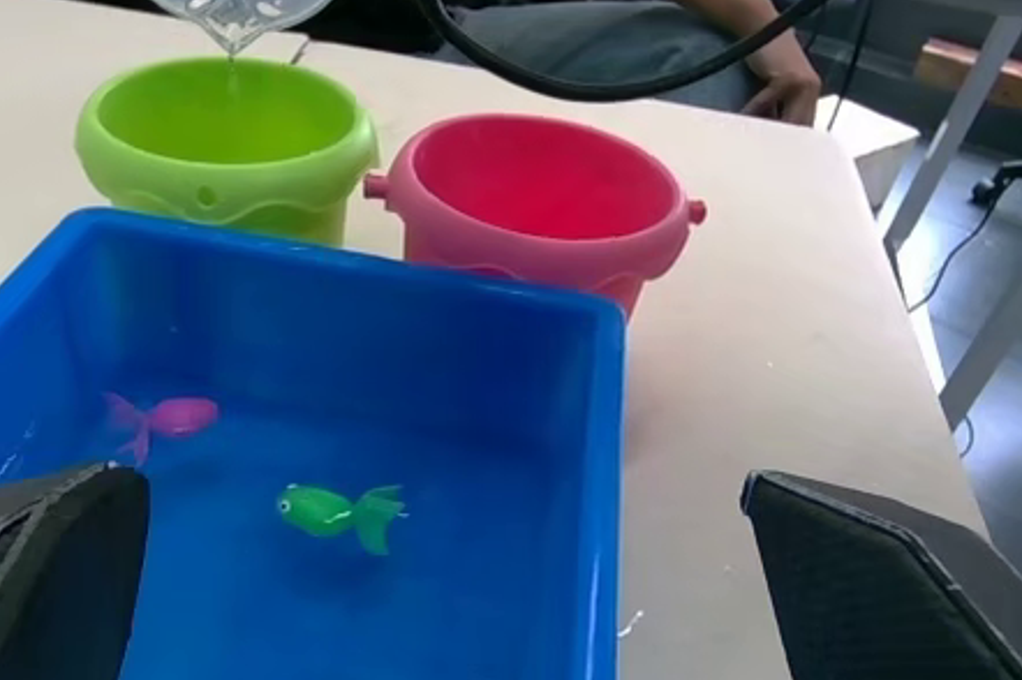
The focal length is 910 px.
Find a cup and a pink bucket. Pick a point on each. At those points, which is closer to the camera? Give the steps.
Cup: pixel (287, 163), depth ≈ 33.0 cm
Pink bucket: pixel (539, 200), depth ≈ 39.3 cm
Comparison: 33.0 < 39.3
Closer to the camera: cup
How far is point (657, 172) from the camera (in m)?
0.368
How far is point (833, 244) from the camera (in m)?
0.541
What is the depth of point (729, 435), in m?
0.386
